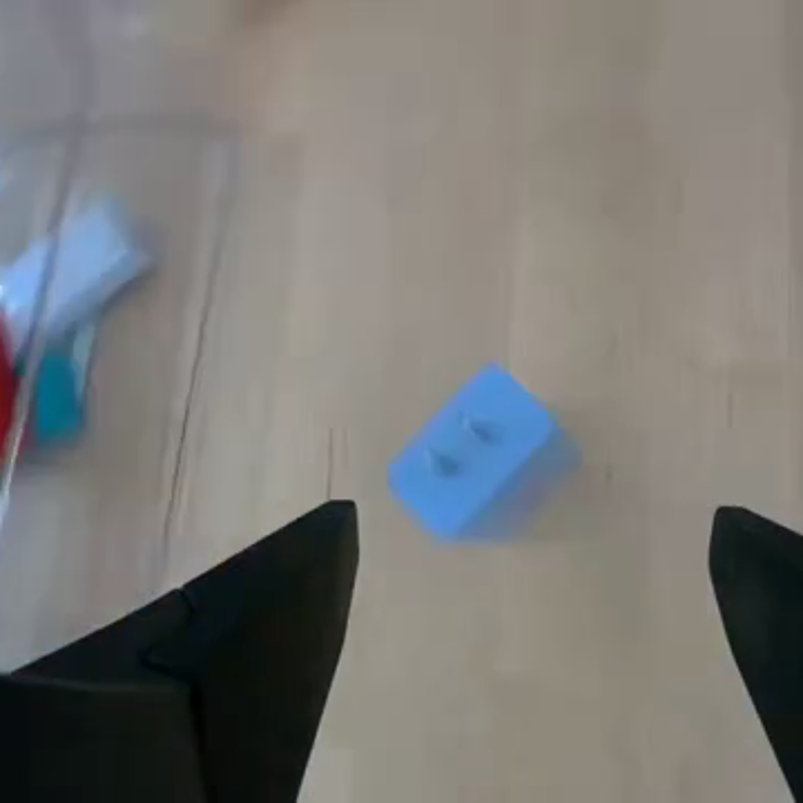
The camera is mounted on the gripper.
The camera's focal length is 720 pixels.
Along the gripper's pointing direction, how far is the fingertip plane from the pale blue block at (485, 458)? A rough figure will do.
10 centimetres
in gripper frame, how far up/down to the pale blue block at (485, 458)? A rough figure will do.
3 centimetres down
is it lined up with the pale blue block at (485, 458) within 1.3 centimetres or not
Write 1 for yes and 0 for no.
0
